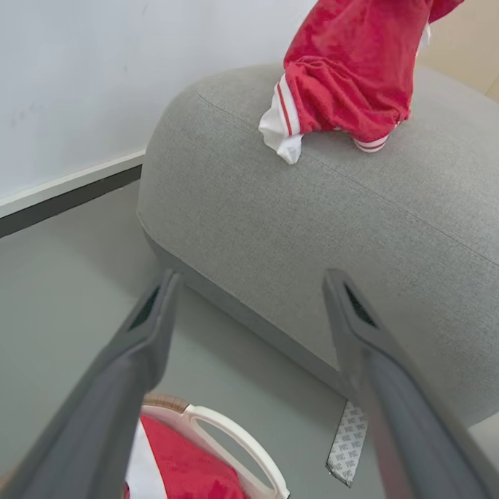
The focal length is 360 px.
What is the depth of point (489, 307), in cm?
34.8
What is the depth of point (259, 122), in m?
0.409
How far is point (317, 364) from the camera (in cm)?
48.3
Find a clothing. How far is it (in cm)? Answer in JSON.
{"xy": [344, 88], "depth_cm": 38.1}
